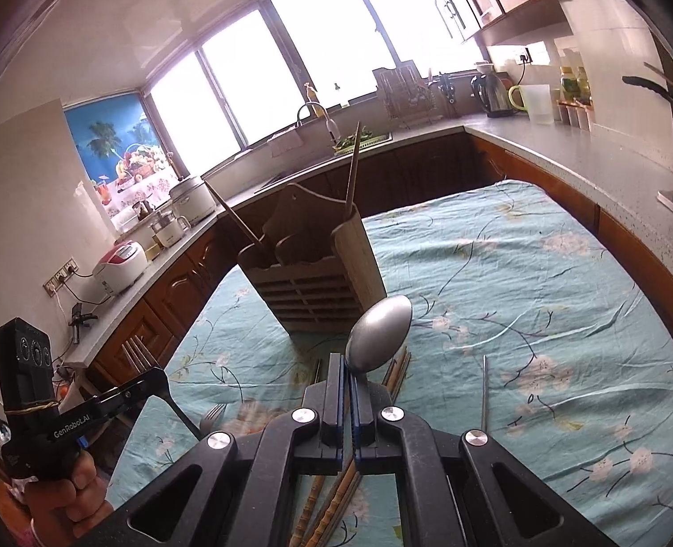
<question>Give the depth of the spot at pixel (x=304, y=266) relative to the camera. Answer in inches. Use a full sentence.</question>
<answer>From the look of it, the spot at pixel (x=304, y=266) is 11.2 inches from the camera.</answer>
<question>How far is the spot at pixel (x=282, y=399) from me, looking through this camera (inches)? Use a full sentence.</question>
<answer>The camera is separated from the spot at pixel (x=282, y=399) by 11.1 inches.</answer>
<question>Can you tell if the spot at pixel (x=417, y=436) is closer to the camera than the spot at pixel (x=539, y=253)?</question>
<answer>yes</answer>
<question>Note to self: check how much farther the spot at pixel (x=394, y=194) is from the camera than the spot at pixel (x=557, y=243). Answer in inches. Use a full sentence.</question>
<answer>How much farther the spot at pixel (x=394, y=194) is than the spot at pixel (x=557, y=243) from the camera: 39.7 inches.</answer>
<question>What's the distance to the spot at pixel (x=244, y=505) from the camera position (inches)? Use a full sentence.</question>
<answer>In camera coordinates, the spot at pixel (x=244, y=505) has a depth of 1.6 inches.</answer>
